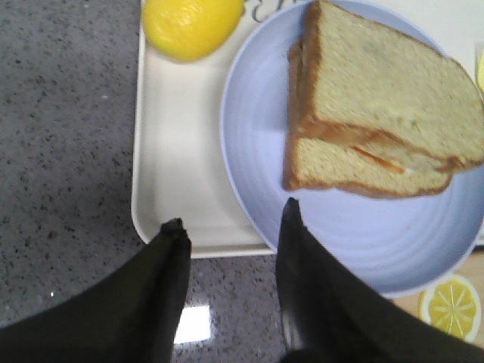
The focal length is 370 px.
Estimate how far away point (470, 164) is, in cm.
24.7
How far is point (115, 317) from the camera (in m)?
0.068
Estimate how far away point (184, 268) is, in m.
0.112
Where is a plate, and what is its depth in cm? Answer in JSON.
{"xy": [401, 243], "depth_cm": 28.1}
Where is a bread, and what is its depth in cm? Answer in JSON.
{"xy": [380, 94], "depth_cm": 23.3}
